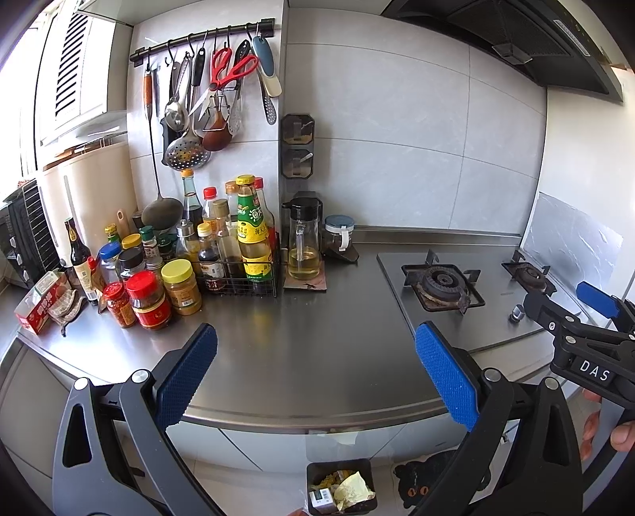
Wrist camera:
1. distance camera the surface at (370, 405)
Measure in m. Number only.
0.327
2. distance camera the surface at (286, 51)
Measure in m. Number only.
0.502
3. distance camera the surface at (490, 83)
Measure in m. Number only.
0.529
4. distance camera the surface at (459, 392)
Measure in m. Number only.
0.068
